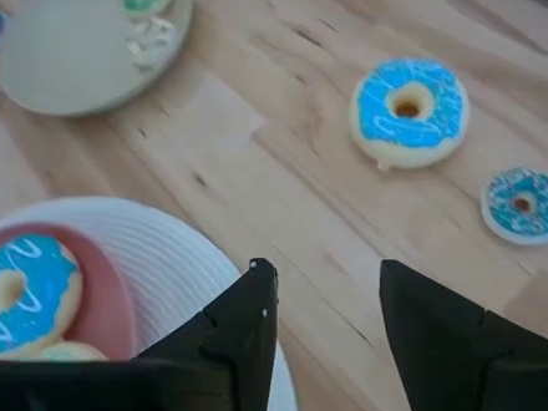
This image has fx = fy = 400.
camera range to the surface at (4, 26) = 44.0 centimetres
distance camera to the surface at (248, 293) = 8.4 centimetres
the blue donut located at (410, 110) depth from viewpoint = 28.7 centimetres
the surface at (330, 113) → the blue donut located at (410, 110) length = 6.2 centimetres
